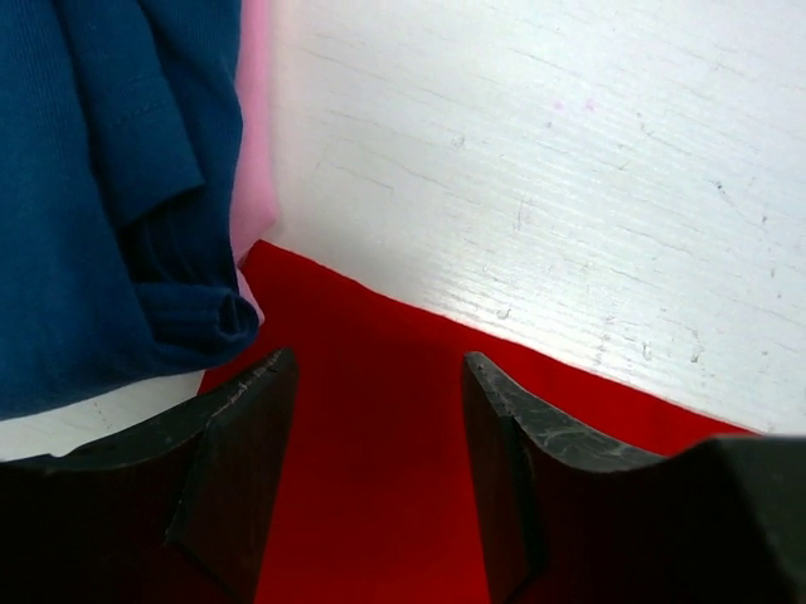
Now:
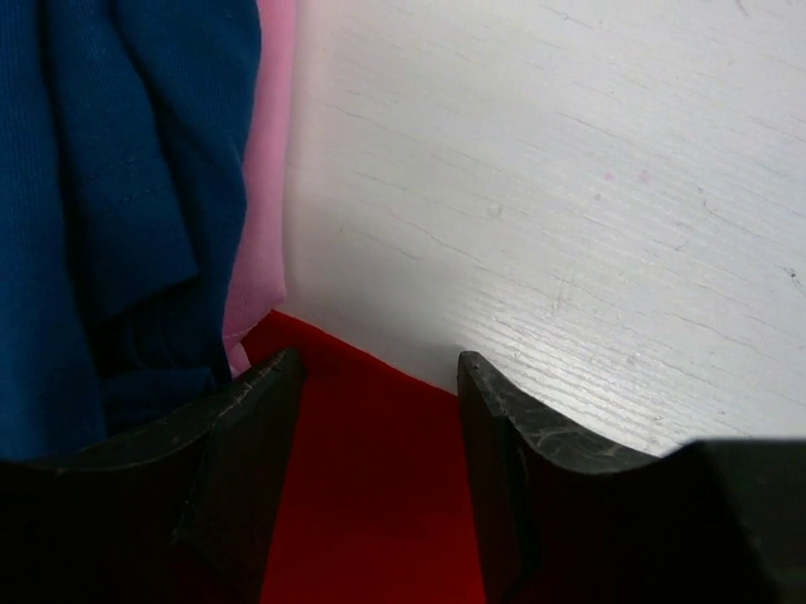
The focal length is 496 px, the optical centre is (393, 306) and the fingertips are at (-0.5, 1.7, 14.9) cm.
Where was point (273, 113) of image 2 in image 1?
[252, 53]
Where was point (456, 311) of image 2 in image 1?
[429, 235]
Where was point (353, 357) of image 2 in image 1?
[340, 284]
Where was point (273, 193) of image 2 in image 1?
[261, 123]
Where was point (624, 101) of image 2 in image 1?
[569, 36]
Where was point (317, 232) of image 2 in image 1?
[300, 165]
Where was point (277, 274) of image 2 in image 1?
[270, 198]
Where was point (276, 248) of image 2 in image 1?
[267, 174]
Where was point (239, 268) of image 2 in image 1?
[239, 183]
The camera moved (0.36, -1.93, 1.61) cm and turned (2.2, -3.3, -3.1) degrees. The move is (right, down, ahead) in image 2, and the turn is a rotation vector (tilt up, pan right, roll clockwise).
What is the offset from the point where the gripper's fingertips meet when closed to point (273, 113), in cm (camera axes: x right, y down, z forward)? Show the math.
Same point in image 1: (252, 53)
Lens distortion: small
With the camera's turn undone = (252, 53) rotated by (-2.2, 3.3, 3.1) degrees = (298, 74)
Parallax in y = 74 - 113 = -39 px
Pixels from centre = 74 - 306 = -232 px
Depth = (focal length * move down - pixels from centre * move ahead) / parallax = (496 * (-1.93) - (-232) * 1.61) / (-39) = (-957.28 - (-373.52)) / (-39) = -583.76 / (-39) = 15.0 cm
Right of the camera = (x - centre x) * depth / focal length = (273 - 393) * 15.0 / 496 = -3.6 cm
Down from the camera = (y - centre y) * depth / focal length = (113 - 306) * 15.0 / 496 = -5.8 cm
From the fingertips = (right, down, depth) - fingertips = (-3.6, -5.8, 15.0) - (-0.5, 1.7, 14.9) = (-3.1, -7.5, 0.1) cm
Between the fingers? no
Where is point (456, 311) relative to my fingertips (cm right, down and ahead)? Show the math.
Same point in image 1: (429, 235)
Lens distortion: small
With the camera's turn undone = (429, 235) rotated by (-2.2, 3.3, 3.1) degrees = (461, 257)
Parallax in y = 257 - 311 = -54 px
Pixels from centre = 257 - 306 = -49 px
Depth = (focal length * move down - pixels from centre * move ahead) / parallax = (496 * (-1.93) - (-49) * 1.61) / (-54) = (-957.28 - (-78.89)) / (-54) = -878.39 / (-54) = 16.3 cm
Right of the camera = (x - centre x) * depth / focal length = (456 - 393) * 16.3 / 496 = 2.1 cm
Down from the camera = (y - centre y) * depth / focal length = (311 - 306) * 16.3 / 496 = 0.2 cm
From the fingertips = (right, down, depth) - fingertips = (2.1, 0.2, 16.3) - (-0.5, 1.7, 14.9) = (2.6, -1.5, 1.4) cm
Between the fingers? no
